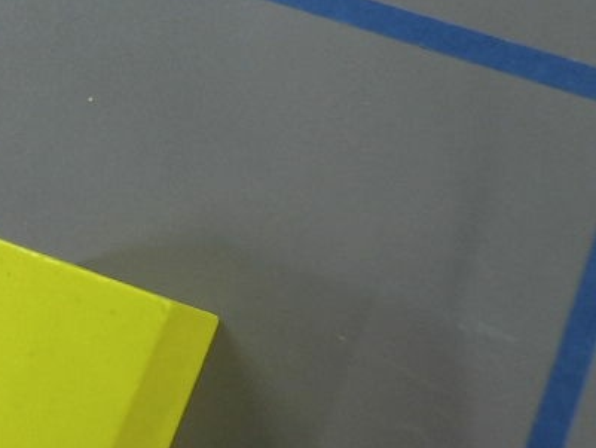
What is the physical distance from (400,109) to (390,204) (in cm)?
2.9

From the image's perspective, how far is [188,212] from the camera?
0.211 metres

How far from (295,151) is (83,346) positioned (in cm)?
8.8

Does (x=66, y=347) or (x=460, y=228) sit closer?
(x=66, y=347)

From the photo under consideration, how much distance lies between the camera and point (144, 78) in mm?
221

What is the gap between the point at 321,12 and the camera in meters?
0.218

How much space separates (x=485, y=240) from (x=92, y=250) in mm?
117

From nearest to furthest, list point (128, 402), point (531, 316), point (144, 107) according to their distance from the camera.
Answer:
point (128, 402)
point (531, 316)
point (144, 107)

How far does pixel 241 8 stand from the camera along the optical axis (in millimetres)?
222

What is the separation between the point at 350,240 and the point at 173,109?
0.069 metres

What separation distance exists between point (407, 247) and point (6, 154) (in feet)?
0.420

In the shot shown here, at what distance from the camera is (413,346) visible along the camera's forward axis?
19.5 centimetres

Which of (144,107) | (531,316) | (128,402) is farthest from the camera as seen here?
(144,107)

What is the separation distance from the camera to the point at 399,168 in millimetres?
206

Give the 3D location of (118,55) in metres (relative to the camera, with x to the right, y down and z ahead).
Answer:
(-0.056, -0.053, 0.224)

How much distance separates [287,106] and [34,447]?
0.118 metres

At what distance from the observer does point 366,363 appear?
0.196 m

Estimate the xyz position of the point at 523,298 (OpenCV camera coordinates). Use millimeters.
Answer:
(65, 21, 194)

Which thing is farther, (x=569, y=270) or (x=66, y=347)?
(x=569, y=270)

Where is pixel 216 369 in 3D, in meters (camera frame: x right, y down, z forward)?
(-0.024, 0.043, 0.201)

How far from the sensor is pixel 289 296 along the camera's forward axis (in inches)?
7.96

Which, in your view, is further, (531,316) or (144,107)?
(144,107)

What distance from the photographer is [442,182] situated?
203 millimetres
